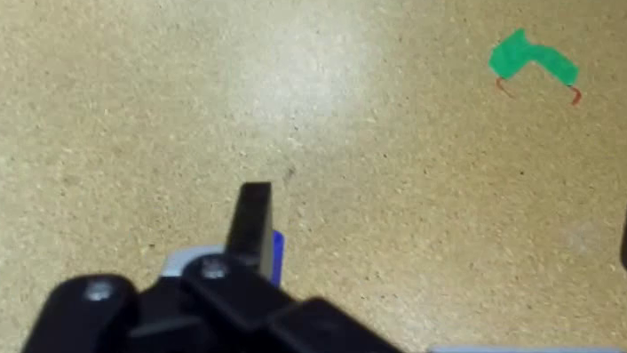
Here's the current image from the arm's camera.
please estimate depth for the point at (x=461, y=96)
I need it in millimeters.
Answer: 477
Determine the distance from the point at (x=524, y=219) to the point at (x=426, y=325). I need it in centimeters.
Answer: 10.9
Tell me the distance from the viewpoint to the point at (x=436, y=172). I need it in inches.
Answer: 17.2
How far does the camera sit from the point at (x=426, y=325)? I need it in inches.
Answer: 15.0
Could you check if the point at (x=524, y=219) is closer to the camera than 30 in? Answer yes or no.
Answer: yes
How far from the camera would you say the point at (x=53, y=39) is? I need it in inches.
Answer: 16.5
